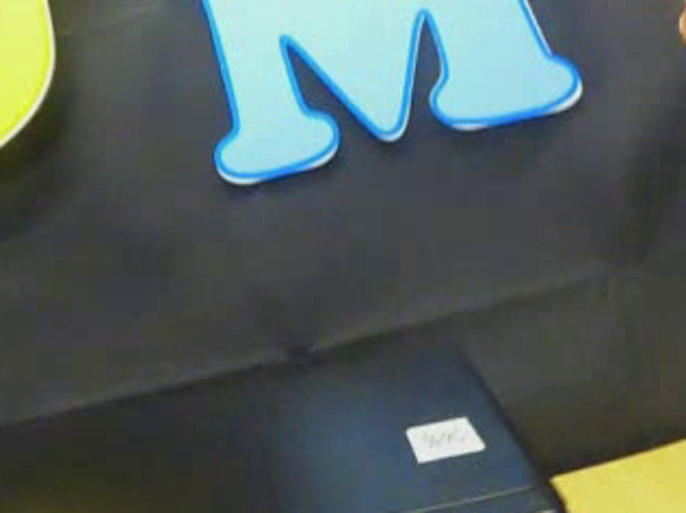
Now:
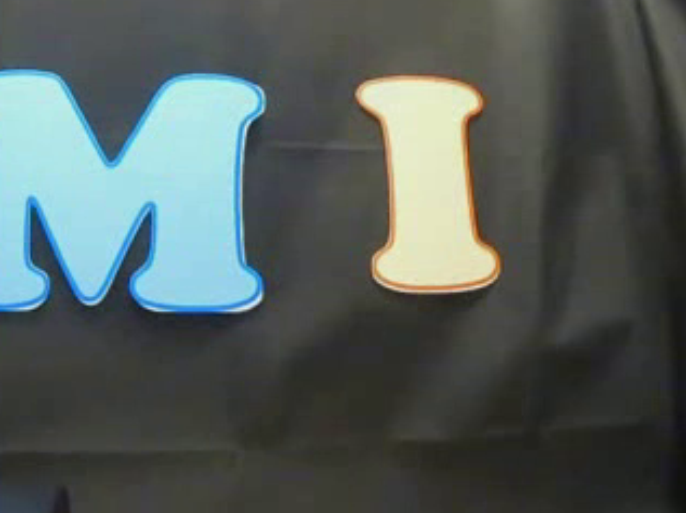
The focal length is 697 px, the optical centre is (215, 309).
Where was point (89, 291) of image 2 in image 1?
[386, 123]
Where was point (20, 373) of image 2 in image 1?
[329, 244]
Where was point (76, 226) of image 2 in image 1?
[347, 55]
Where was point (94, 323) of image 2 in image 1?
[399, 163]
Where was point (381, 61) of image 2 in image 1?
out of view
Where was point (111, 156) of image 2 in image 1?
out of view
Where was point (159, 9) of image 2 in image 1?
out of view
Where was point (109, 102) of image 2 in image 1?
out of view
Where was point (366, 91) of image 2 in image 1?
out of view
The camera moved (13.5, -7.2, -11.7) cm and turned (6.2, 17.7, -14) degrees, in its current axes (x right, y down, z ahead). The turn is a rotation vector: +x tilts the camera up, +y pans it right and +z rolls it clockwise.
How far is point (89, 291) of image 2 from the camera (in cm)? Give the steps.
Same point in image 1: (386, 123)
Lens distortion: too large to triangulate
Estimated depth ~ 70.8 cm
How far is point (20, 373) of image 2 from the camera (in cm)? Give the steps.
Same point in image 1: (329, 244)
Lens distortion: too large to triangulate
Estimated depth ~ 70.2 cm
